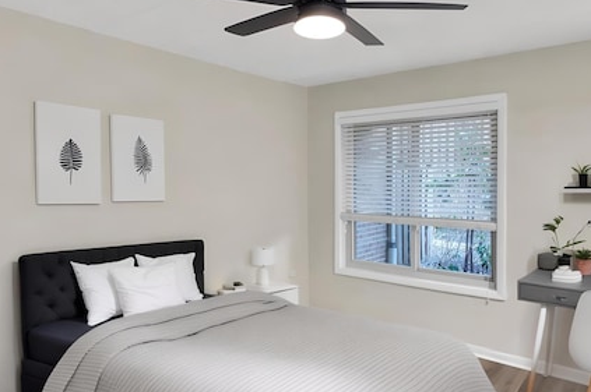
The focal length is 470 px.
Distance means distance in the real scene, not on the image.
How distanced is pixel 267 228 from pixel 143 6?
233 cm

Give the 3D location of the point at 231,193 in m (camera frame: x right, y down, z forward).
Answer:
(-0.56, -0.02, 4.20)

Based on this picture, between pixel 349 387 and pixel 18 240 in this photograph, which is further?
pixel 18 240

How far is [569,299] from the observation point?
2.83 m

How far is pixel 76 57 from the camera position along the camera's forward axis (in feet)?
10.4

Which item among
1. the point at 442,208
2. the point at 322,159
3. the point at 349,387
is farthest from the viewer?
the point at 322,159

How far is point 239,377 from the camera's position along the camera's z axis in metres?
2.02

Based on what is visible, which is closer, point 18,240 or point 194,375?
point 194,375

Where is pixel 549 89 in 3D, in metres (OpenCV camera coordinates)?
(1.91, -0.79, 3.47)

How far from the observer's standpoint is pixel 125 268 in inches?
120

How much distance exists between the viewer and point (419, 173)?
4.29m

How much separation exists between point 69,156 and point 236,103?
158 cm

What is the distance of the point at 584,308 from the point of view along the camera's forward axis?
2348 millimetres

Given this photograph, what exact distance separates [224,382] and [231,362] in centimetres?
21

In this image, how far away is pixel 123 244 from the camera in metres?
3.43

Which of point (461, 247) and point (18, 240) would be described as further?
point (461, 247)

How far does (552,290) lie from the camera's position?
2908 millimetres

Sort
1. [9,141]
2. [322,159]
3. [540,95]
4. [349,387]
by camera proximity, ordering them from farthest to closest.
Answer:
[322,159] > [540,95] > [9,141] > [349,387]

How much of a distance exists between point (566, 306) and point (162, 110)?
311 cm

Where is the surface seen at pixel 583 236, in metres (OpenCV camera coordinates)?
(2.07, 0.29, 3.31)

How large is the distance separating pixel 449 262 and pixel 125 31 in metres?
3.19

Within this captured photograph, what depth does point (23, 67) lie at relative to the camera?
292 centimetres

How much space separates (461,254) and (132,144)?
286cm
